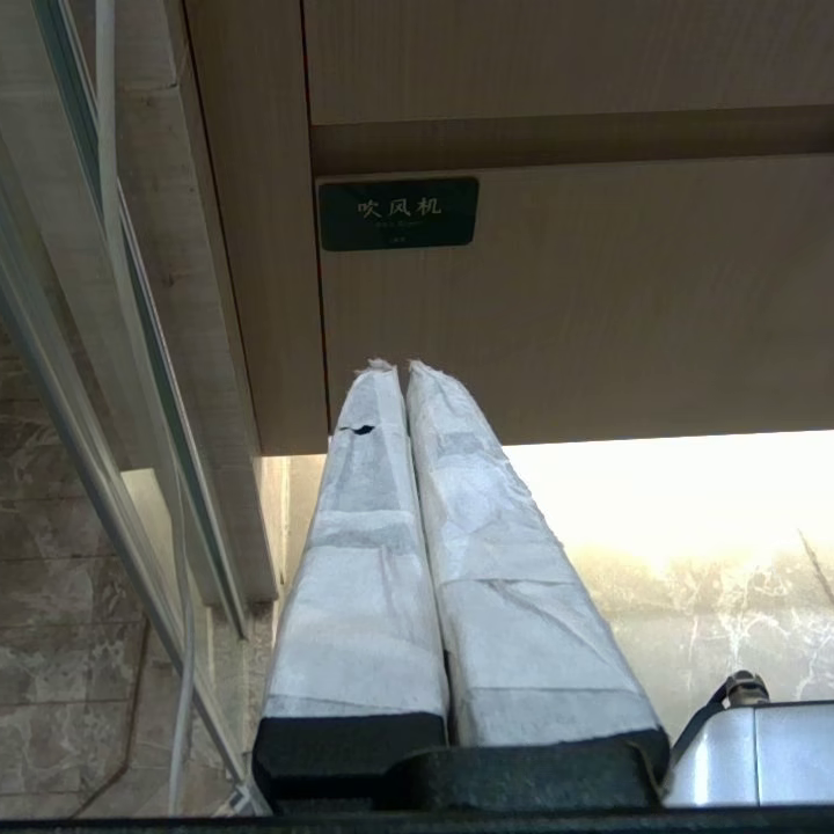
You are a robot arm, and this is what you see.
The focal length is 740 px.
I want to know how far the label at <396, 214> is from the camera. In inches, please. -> about 18.7 inches
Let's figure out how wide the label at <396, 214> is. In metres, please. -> about 0.047 metres
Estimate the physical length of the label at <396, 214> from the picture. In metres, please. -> about 0.102 metres
